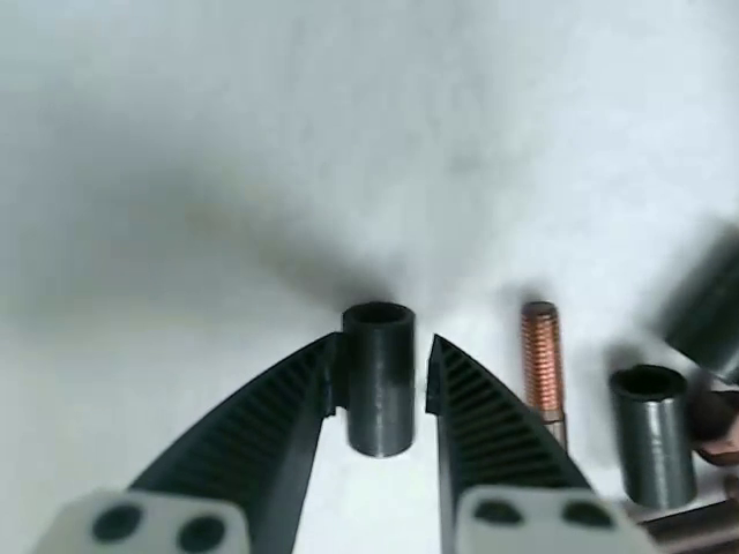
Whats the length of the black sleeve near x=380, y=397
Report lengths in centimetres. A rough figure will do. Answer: 4 cm
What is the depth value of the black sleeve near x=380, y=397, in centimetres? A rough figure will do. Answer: 12 cm
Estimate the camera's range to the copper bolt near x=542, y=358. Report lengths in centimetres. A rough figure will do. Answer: 14 cm
